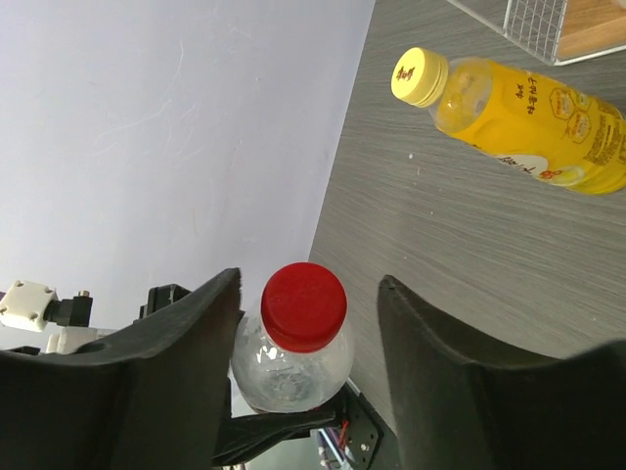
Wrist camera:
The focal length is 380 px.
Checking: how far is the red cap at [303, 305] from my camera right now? 0.133 meters
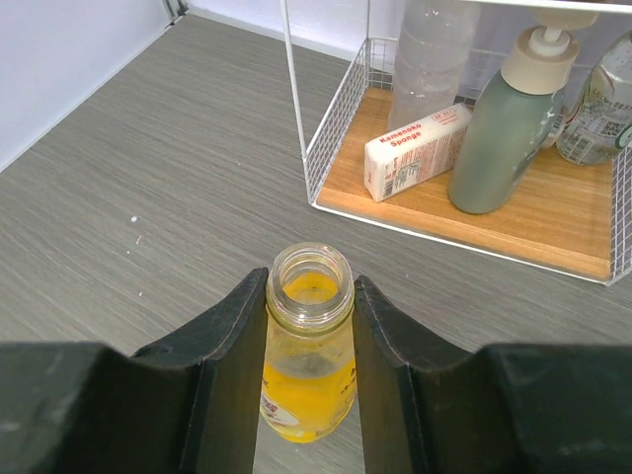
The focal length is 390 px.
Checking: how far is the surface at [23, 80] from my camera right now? 0.535 meters
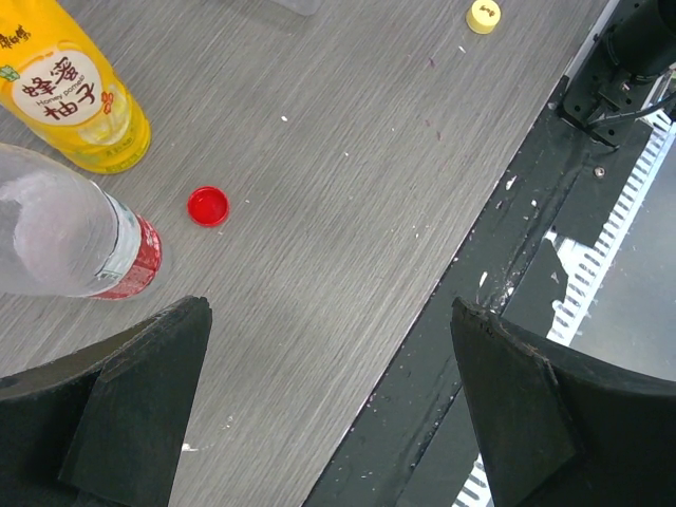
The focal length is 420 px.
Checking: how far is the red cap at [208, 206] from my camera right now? 0.335 meters
